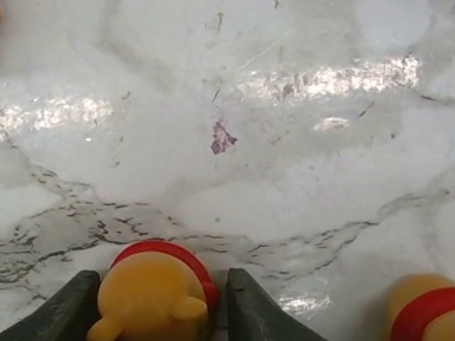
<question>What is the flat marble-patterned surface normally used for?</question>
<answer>It is normally used for putting things on.</answer>
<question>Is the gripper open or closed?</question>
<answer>The gripper is open, with its two dark fingers spread apart.</answer>
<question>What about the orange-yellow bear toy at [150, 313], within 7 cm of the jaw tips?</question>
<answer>yes</answer>
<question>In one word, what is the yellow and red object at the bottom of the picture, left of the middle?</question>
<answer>toy</answer>
